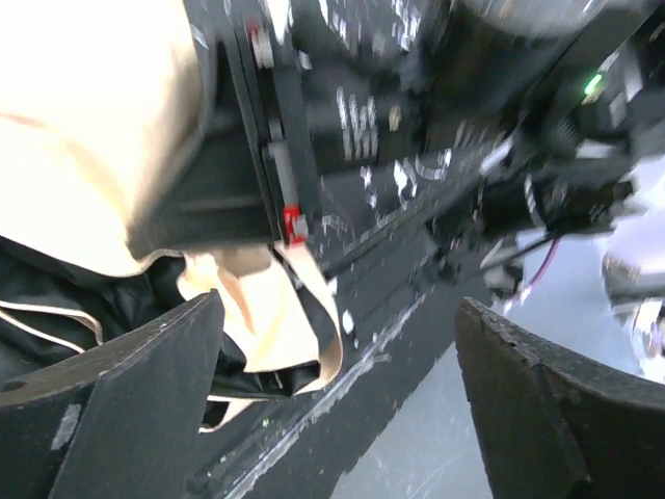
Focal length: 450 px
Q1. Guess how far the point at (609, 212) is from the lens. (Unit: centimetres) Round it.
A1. approx. 36 cm

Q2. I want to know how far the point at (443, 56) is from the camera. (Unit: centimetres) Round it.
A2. approx. 17 cm

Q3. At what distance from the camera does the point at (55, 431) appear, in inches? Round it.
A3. approx. 3 in

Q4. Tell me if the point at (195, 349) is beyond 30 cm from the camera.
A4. no

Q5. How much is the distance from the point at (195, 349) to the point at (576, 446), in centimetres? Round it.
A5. approx. 10 cm

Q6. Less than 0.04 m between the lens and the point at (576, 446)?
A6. no

